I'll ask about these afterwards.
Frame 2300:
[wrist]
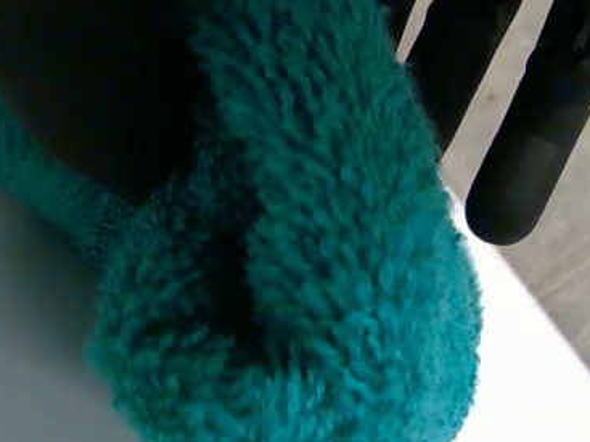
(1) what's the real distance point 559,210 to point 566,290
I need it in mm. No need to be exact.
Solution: 82
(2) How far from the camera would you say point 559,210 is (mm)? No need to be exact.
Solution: 651
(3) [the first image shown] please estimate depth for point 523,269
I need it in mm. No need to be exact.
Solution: 662
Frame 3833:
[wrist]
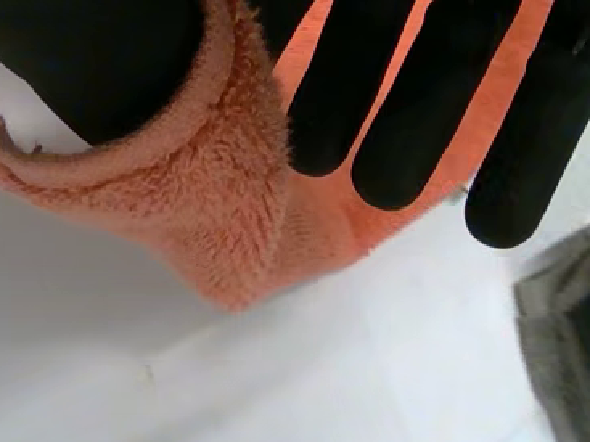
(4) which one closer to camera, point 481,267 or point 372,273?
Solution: point 372,273
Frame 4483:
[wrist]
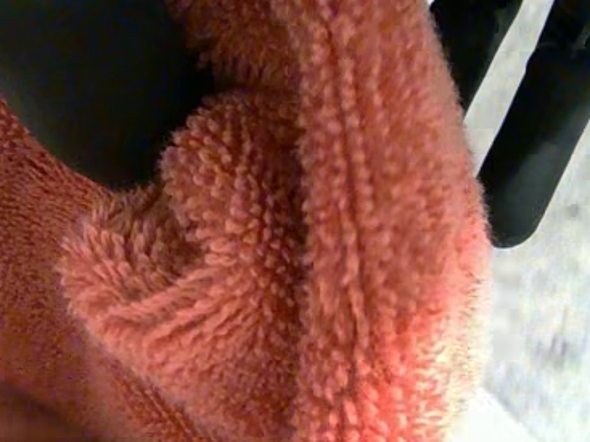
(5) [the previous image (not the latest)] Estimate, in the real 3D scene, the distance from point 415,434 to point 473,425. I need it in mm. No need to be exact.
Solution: 42
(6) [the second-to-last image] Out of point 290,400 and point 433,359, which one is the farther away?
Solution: point 433,359
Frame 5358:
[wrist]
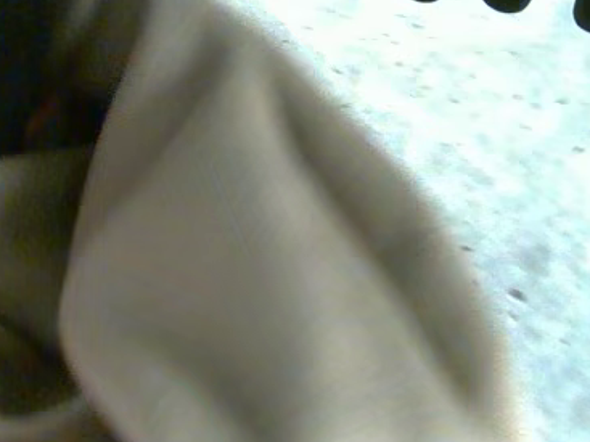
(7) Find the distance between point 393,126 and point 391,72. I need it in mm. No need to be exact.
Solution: 43
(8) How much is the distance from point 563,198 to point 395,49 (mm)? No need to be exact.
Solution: 180
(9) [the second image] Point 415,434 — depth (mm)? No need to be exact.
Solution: 301
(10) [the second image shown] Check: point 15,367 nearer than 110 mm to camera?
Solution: no
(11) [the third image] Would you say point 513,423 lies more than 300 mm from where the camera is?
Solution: yes
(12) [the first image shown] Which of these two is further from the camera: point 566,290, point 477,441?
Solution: point 566,290
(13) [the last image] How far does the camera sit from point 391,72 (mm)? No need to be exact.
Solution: 510
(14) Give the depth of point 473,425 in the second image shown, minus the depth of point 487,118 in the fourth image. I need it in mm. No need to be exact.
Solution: -180
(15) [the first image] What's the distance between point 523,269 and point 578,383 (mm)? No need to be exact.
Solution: 179
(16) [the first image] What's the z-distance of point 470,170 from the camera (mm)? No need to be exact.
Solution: 712
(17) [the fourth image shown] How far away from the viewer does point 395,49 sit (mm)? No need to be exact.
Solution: 510
